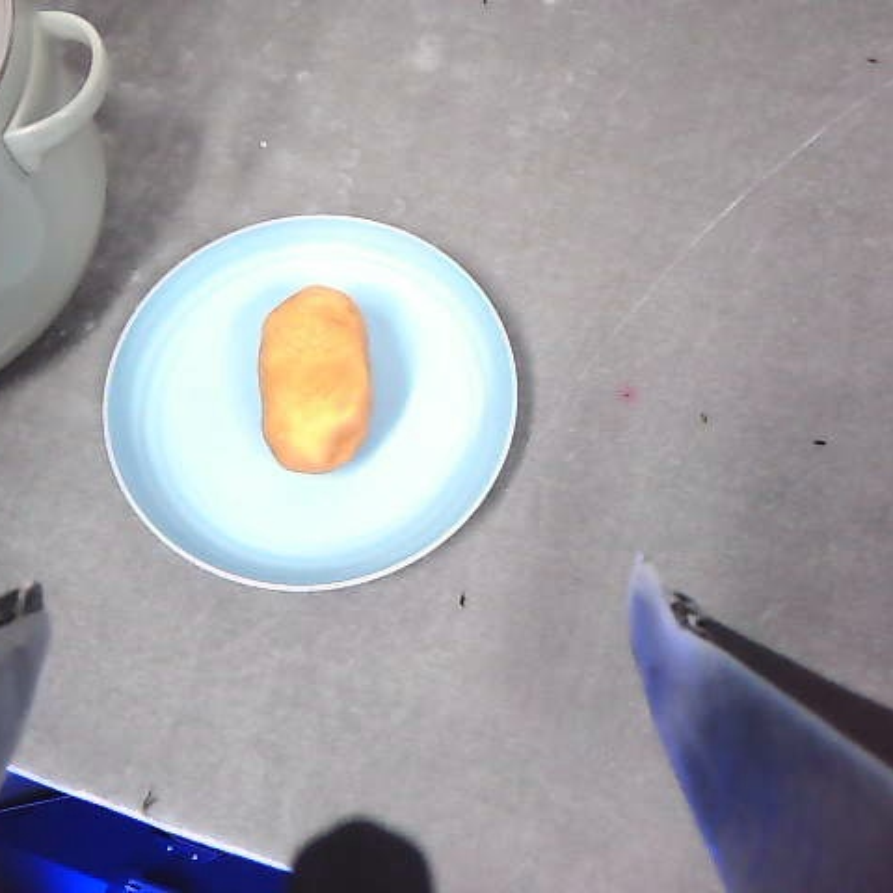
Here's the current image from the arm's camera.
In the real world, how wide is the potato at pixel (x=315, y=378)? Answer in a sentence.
It measures about 0.051 m.
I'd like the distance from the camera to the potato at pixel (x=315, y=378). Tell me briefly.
Depth: 0.368 m.
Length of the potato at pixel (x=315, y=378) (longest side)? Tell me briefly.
0.088 m end to end.
